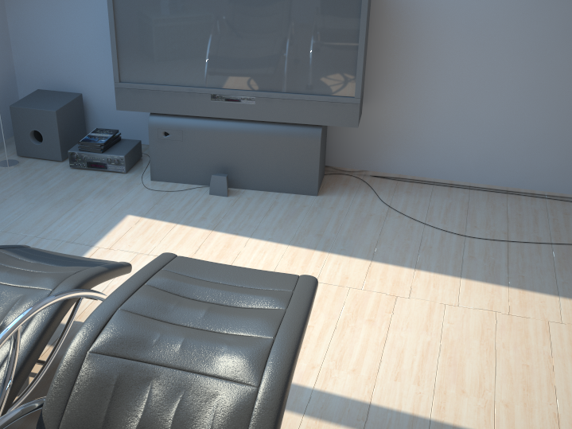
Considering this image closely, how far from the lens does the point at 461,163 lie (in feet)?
16.5

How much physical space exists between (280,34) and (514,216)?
1.91 m

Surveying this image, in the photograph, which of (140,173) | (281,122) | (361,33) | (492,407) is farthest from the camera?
(140,173)

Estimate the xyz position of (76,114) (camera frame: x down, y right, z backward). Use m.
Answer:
(-0.78, -1.63, -5.46)

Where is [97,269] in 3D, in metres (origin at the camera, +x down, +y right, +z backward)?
(0.23, -0.80, -2.95)

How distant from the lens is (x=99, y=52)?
17.7ft

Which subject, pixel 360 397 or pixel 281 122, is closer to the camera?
pixel 360 397

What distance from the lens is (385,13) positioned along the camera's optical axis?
474 cm

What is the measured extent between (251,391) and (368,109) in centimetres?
334

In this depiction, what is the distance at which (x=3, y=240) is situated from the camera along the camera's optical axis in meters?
4.18

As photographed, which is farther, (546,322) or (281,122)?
(281,122)

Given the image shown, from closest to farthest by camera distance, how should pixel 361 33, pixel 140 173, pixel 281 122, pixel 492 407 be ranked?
pixel 492 407
pixel 361 33
pixel 281 122
pixel 140 173

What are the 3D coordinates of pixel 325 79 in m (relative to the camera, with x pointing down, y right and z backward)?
(-0.87, 0.25, -4.60)

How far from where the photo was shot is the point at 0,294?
2.71m

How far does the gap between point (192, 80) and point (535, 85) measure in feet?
7.36

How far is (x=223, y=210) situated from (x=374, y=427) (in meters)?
2.15

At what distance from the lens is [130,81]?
15.8ft

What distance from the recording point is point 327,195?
491 centimetres

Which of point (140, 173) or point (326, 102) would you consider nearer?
point (326, 102)

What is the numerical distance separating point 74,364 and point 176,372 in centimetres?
32

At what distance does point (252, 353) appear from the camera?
82.9 inches

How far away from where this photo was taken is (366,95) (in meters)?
5.00

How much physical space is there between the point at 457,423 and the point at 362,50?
2455mm
